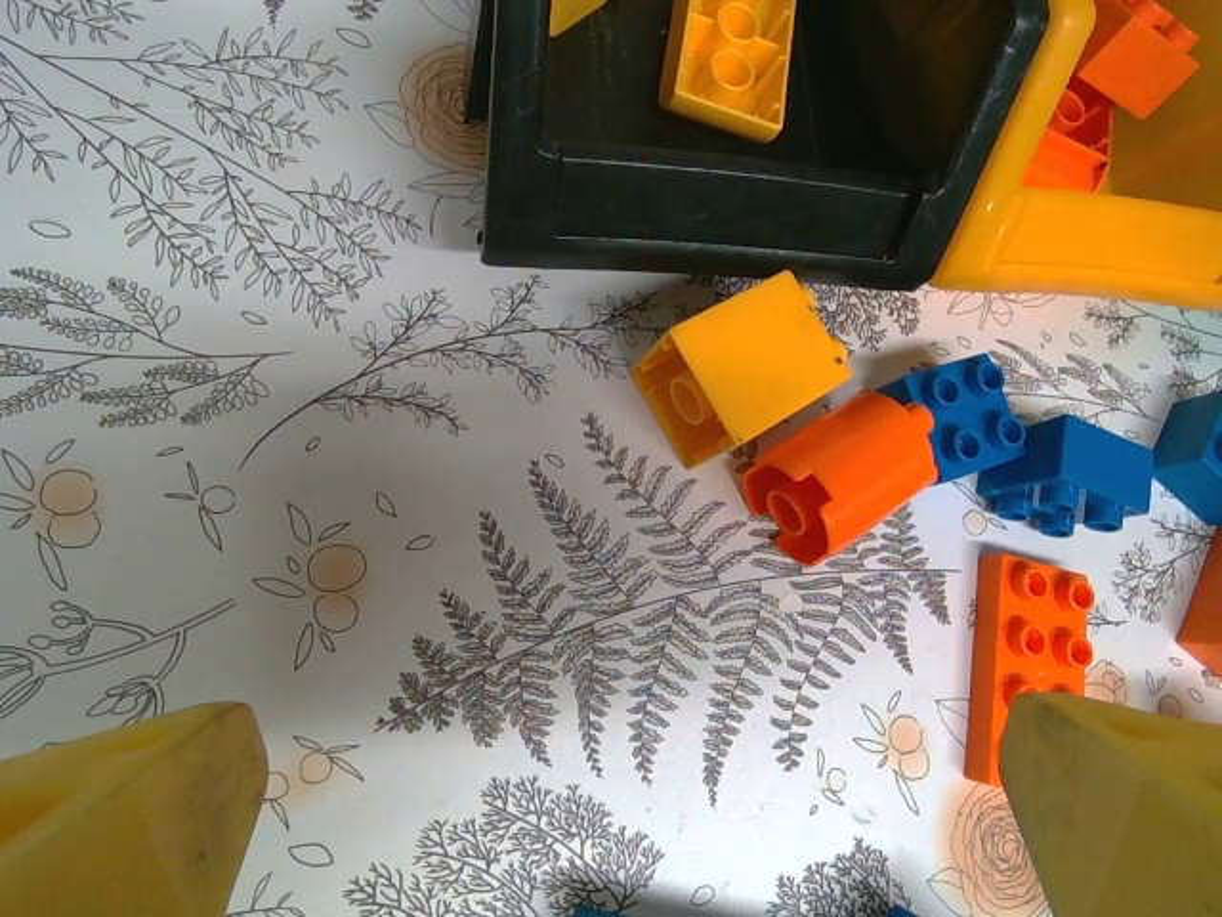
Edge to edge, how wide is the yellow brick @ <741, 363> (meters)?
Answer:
0.032 meters
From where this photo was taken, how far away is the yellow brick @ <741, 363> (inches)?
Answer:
6.9 inches
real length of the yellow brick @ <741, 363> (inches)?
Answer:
1.9 inches
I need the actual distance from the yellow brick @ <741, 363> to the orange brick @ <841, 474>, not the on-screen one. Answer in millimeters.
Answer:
36 millimeters
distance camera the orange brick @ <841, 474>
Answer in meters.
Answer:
0.179 meters
